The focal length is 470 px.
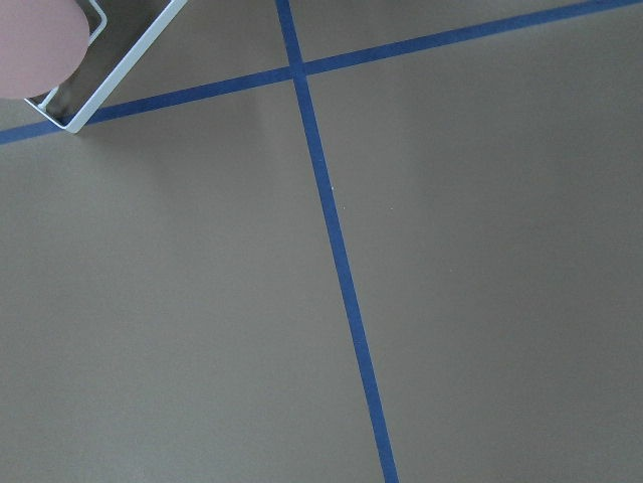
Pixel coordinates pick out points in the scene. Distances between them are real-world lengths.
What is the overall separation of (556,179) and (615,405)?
0.582ft

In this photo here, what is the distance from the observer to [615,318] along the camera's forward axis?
0.354m

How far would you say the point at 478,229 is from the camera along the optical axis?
35.2 cm

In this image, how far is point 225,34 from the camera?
1.144ft

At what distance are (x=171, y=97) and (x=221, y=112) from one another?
39 millimetres

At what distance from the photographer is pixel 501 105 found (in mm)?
353

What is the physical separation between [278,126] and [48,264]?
19.8cm

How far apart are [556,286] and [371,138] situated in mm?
179

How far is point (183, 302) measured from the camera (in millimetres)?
347

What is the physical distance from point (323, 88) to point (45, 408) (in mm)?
314

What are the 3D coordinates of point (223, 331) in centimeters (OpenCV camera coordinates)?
(-7.3, 6.5, 34.8)

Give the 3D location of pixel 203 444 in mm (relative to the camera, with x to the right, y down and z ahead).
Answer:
(-88, 148, 347)

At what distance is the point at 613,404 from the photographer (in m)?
0.354

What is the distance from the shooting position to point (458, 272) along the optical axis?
352 mm

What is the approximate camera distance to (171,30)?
1.141ft

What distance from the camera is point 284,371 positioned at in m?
0.349

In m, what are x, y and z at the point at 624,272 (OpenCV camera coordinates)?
(0.230, 0.021, 0.355)

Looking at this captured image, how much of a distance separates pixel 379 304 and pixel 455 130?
14.3 cm
